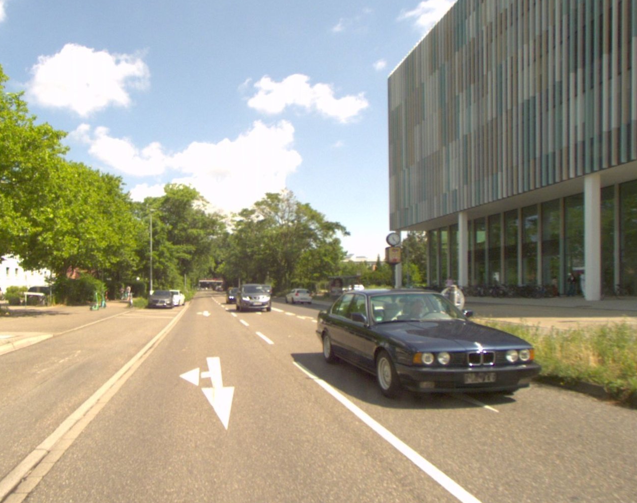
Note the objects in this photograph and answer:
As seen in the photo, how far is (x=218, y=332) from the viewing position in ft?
51.8

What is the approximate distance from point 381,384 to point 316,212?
62.6 m

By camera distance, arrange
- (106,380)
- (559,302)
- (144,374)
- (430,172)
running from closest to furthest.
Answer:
(106,380) < (144,374) < (559,302) < (430,172)

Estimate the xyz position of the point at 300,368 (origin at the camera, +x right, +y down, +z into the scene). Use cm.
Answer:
(-40, 226, 881)

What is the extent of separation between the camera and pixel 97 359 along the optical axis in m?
9.66

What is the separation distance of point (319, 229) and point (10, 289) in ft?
144

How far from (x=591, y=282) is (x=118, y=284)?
143 ft

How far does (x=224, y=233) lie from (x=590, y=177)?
3973 cm

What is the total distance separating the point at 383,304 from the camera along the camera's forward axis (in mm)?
9819

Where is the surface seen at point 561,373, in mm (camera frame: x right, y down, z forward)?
(3242, 1728, 7176)

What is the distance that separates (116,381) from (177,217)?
5342 cm

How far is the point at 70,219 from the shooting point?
22087 mm

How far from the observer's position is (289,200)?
219 feet

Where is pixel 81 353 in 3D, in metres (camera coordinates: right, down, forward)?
(-6.01, 2.54, 10.41)

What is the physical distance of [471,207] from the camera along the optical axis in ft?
150

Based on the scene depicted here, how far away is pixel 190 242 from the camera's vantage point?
2427 inches

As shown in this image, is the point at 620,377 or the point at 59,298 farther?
the point at 59,298

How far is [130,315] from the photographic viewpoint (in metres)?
24.3

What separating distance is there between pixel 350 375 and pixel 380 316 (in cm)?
170

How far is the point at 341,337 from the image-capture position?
780 cm

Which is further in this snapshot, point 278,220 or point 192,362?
point 278,220

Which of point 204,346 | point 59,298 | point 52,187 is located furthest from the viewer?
point 59,298

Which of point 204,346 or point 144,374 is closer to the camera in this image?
point 144,374
